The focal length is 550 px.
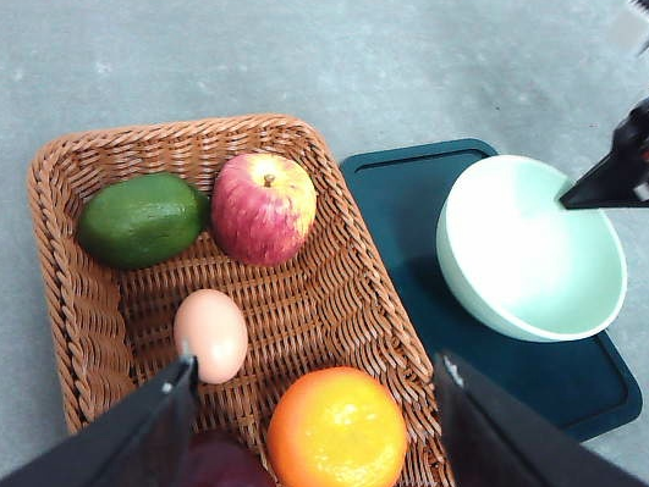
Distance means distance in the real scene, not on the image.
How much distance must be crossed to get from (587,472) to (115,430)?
2.85 inches

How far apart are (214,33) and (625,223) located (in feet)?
1.424

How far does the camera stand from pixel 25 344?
0.348m

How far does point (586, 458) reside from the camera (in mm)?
83

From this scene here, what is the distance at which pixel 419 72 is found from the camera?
0.577 metres

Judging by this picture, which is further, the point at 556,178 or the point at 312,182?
the point at 556,178

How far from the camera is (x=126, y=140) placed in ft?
1.208

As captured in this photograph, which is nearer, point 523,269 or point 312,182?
point 312,182

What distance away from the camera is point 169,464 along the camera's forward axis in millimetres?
105

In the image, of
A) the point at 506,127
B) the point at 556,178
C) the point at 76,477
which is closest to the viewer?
the point at 76,477

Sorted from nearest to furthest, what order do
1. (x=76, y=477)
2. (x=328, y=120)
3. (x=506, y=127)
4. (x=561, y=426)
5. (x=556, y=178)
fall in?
(x=76, y=477) < (x=561, y=426) < (x=556, y=178) < (x=328, y=120) < (x=506, y=127)

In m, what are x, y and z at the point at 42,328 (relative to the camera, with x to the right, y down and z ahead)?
(-0.180, 0.055, 0.356)

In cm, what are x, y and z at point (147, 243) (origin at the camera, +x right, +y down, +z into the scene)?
(-11.1, 0.0, 34.6)

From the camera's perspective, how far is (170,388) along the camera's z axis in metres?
0.107

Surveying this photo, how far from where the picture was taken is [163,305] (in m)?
0.372

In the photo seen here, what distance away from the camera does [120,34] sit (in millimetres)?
506

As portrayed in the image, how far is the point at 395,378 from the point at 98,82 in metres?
0.346

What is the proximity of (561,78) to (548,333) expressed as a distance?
1.231 feet

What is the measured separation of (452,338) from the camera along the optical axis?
420 millimetres

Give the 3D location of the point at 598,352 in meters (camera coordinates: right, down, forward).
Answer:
(0.217, 0.086, 0.445)

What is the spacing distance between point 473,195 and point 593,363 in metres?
0.162

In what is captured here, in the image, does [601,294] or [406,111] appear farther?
[406,111]

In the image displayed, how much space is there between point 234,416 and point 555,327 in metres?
0.235
